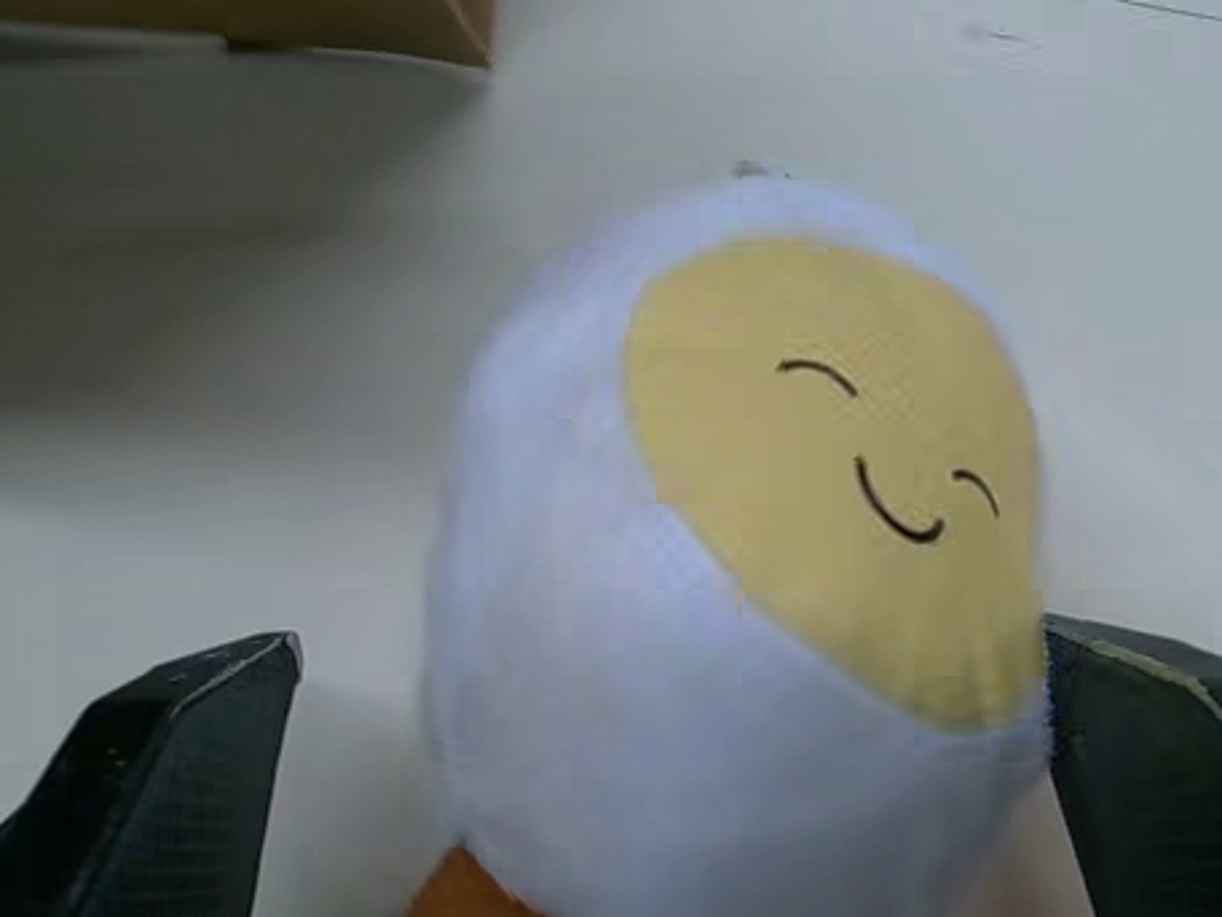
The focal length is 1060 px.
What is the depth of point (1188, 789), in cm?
7.4
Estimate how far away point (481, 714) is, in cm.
8.8
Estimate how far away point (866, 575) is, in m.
0.086
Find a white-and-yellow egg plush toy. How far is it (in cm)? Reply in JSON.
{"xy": [746, 628], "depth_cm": 7.6}
